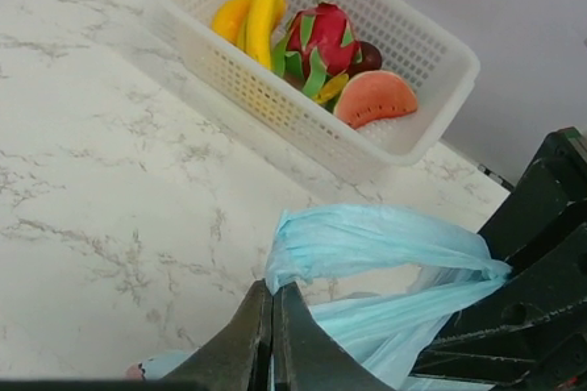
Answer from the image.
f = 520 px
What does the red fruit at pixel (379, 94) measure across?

62 mm

